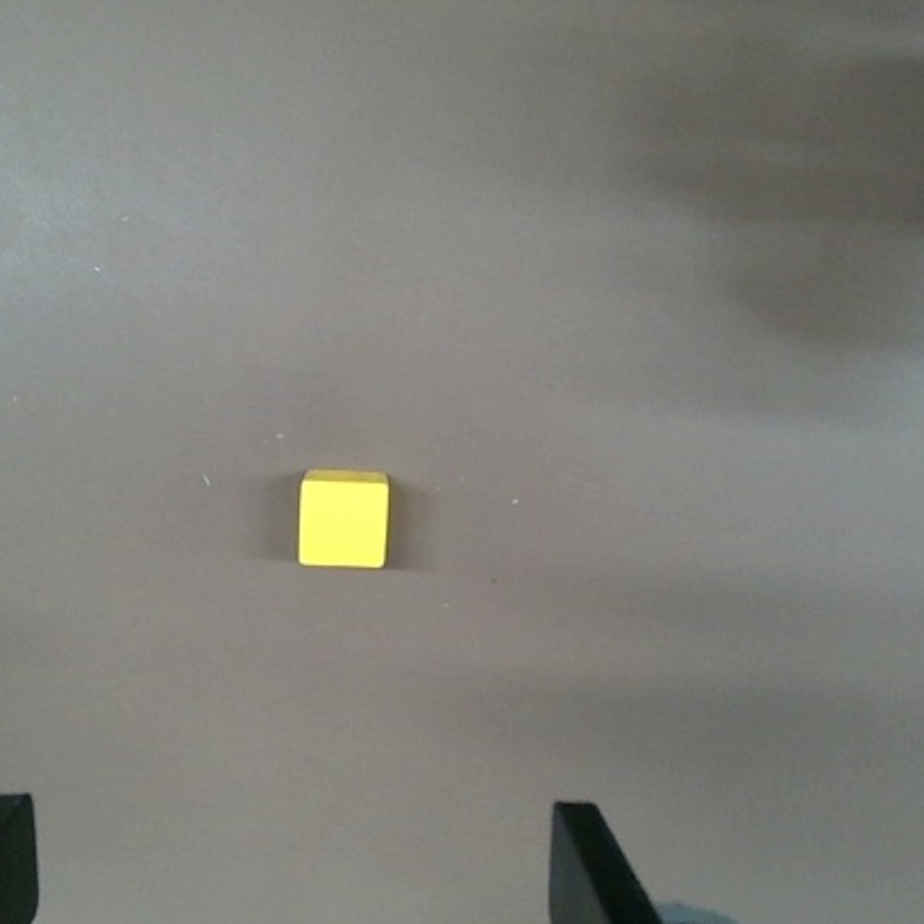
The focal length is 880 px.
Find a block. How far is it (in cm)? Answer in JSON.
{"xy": [341, 518], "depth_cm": 50.0}
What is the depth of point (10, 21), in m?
0.51
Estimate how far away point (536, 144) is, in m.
0.51
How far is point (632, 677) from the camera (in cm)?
56.7
